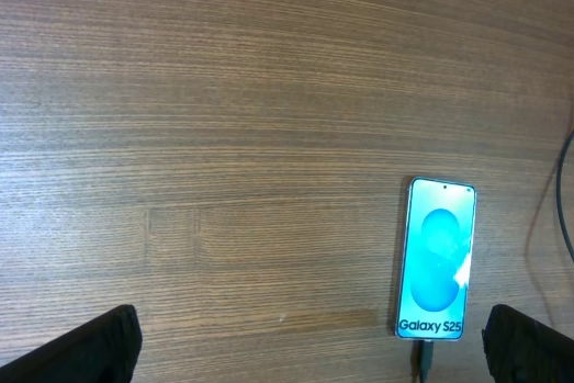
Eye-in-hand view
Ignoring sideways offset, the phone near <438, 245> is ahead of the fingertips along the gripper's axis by twenty-one centimetres.
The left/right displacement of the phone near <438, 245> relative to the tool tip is eleven centimetres right.
